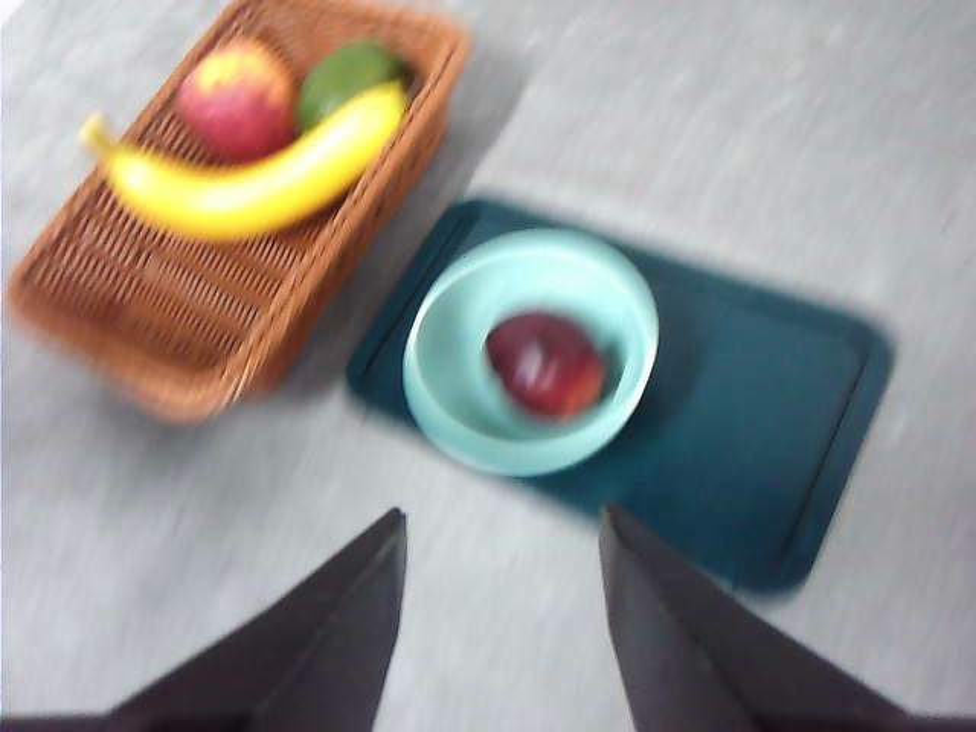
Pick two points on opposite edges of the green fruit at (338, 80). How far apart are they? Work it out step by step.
Actual size ≈ 6.8 cm
Edges: (295, 104), (391, 52)
Size in pixels = √((391 − 295)² + (104 − 52)²) = 109 px
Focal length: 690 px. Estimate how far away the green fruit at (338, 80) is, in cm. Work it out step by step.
Distance = focal length × actual size ÷ size in pixels = 690 × 6.8 ÷ 109 = 43.0 cm
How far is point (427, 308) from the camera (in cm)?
34.5
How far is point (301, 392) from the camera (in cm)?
41.3
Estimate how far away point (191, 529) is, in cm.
39.1
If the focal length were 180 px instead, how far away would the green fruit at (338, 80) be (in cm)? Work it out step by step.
Distance = focal length × actual size ÷ size in pixels = 180 × 6.8 ÷ 109 = 11.2 cm
